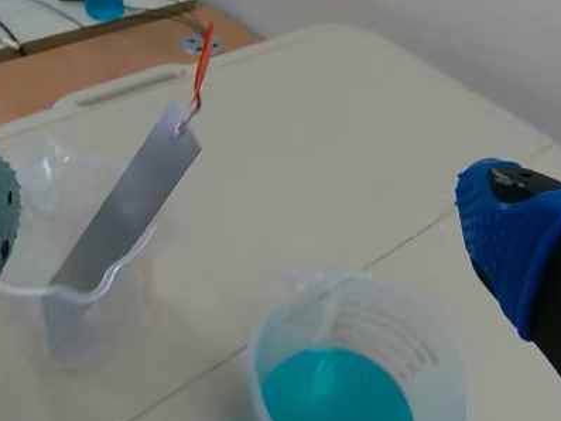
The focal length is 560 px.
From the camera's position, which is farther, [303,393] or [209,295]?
[209,295]

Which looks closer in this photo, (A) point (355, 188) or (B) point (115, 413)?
(B) point (115, 413)

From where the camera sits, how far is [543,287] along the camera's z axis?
94mm

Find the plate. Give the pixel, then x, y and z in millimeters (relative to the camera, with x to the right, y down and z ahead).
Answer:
[134, 204], at (-70, -3, 270)

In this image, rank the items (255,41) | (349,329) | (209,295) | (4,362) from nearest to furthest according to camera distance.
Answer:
(349,329)
(4,362)
(209,295)
(255,41)

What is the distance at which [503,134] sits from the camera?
487mm

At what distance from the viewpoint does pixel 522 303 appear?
98 mm

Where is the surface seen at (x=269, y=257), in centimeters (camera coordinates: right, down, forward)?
(-0.8, 3.1, 37.7)

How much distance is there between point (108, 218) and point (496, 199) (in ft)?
0.710

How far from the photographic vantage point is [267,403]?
28.9cm

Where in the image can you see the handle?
(202,61)

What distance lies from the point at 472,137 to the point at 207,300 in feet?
0.915

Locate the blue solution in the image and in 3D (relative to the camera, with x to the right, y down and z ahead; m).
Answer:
(342, 411), at (0.032, 0.103, 0.292)

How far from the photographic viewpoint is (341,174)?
43.7 centimetres

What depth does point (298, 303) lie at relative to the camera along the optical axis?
0.859 feet

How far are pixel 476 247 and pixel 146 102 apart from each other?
0.410m

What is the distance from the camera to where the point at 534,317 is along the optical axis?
99 millimetres

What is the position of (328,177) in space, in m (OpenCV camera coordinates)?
(0.038, -0.027, 0.435)

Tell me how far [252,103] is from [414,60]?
7.49 inches

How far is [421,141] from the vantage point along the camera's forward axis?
47.3 centimetres
